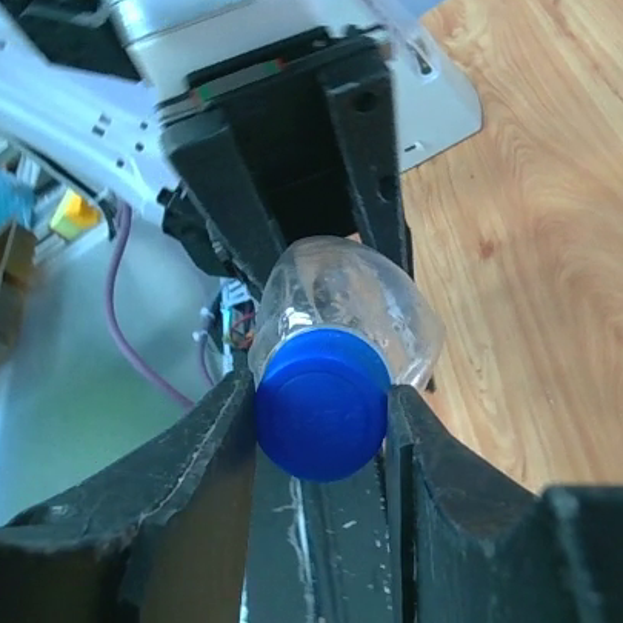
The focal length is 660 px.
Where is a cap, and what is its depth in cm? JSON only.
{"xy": [325, 383], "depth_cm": 13.6}
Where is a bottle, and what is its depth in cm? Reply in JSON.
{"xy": [316, 422], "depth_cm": 13.7}
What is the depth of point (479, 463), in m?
0.094
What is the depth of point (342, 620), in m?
0.410
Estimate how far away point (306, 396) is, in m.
0.136
